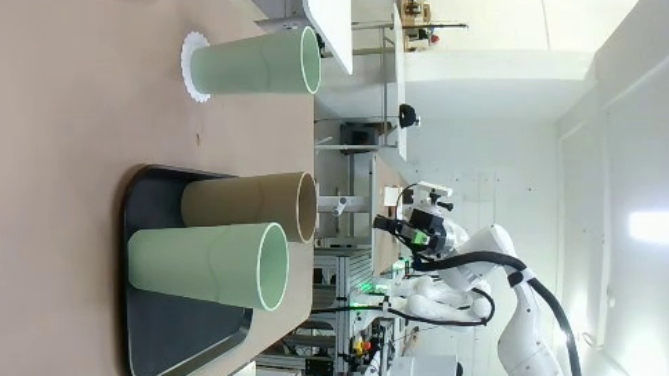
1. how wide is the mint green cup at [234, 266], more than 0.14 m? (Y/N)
N
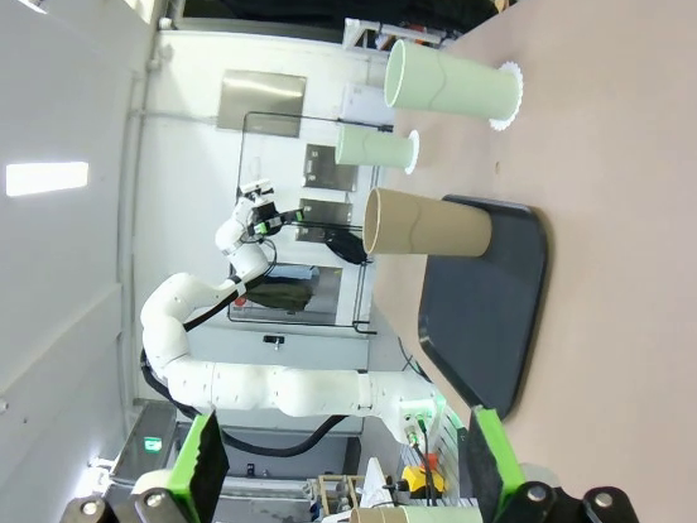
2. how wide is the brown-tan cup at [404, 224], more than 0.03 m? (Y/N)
Y
